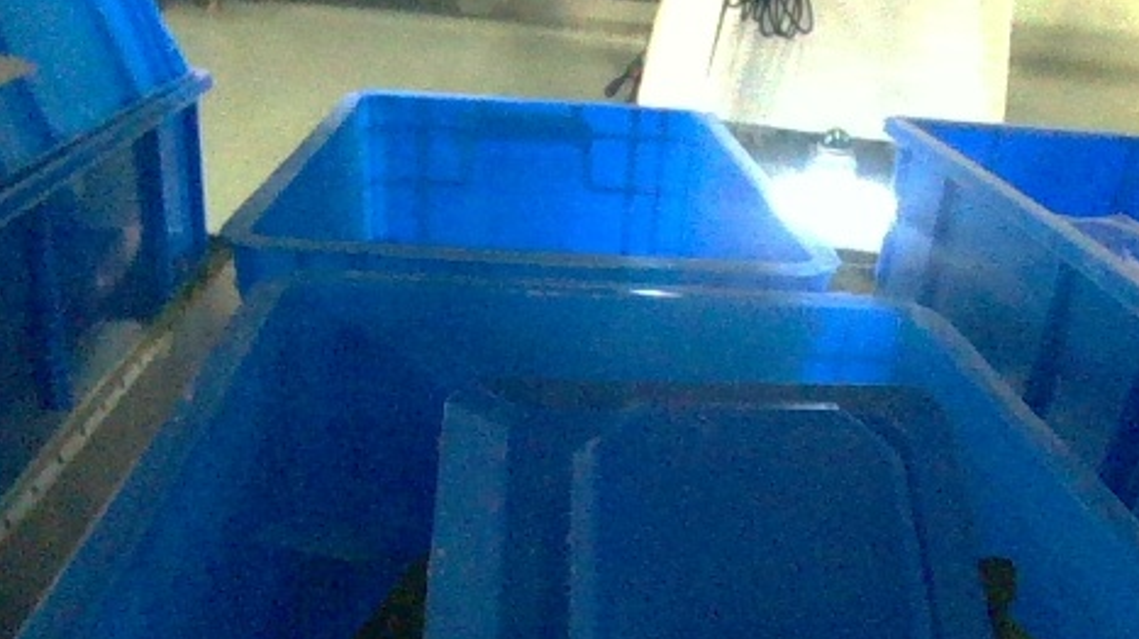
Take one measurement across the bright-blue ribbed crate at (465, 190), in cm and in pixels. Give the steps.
Real span ≈ 32.4 cm
Edges: (259, 191), (766, 189)
Span in the image = sqrt((766 - 259)^2 + (191 - 189)^2) = 507 px
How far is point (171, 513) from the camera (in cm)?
30.6
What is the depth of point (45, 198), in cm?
56.8
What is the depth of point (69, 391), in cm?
62.6
